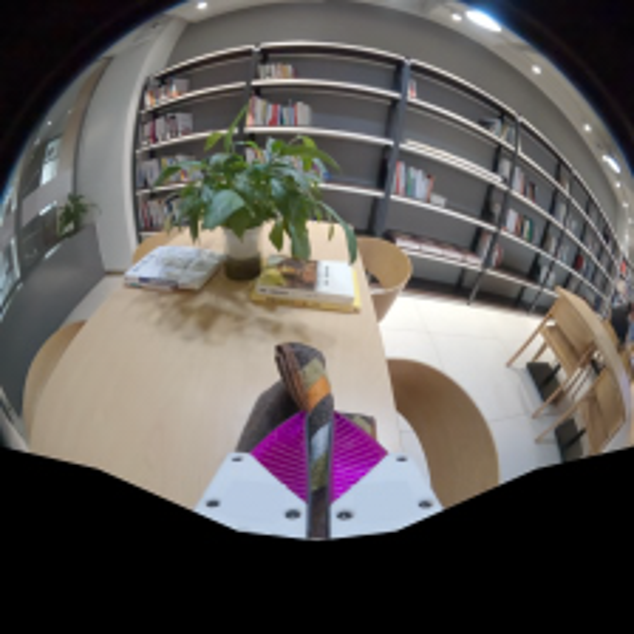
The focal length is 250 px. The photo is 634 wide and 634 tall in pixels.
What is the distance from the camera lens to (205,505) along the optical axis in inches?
2.77

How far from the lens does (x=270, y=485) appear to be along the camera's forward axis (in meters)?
0.090

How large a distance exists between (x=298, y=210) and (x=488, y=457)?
0.517 m

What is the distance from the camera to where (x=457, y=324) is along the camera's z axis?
73.84 inches

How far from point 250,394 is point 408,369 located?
0.309 m

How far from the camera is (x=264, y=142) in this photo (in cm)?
159.3

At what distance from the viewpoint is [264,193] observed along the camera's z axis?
403 millimetres

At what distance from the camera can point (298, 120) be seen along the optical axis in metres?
1.372

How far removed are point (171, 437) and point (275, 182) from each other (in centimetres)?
40.3

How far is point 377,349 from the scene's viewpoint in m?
0.444

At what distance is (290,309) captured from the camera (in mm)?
509

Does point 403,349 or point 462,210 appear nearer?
point 403,349

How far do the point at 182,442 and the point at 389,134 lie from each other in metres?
2.100

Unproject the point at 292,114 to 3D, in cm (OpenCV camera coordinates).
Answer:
(-17.9, -146.2, 133.6)

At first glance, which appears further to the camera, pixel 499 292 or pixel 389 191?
pixel 499 292

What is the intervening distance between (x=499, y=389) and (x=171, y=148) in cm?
331.8

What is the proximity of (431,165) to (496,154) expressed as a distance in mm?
749

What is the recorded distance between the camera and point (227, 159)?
374 mm

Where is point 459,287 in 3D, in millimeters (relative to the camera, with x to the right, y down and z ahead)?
(1509, -308, 2311)

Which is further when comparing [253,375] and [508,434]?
[508,434]

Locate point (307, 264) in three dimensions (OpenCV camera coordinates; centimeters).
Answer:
(-2.5, -12.5, 59.0)

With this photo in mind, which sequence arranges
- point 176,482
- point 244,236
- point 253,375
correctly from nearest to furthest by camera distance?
point 176,482 → point 253,375 → point 244,236

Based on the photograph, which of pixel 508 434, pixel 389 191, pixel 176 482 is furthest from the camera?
pixel 389 191
